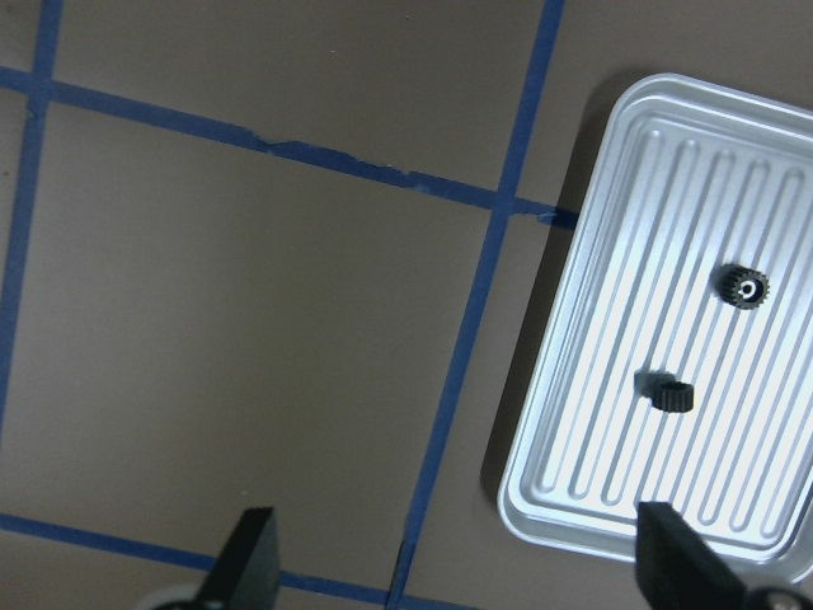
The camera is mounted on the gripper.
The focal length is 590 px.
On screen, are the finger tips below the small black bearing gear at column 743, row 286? Yes.
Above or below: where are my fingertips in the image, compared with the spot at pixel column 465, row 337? In the image, the fingertips are below the spot at pixel column 465, row 337.
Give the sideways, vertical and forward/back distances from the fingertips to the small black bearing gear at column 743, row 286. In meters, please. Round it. You'd move 0.17 m to the right, 0.05 m up and 0.16 m forward.
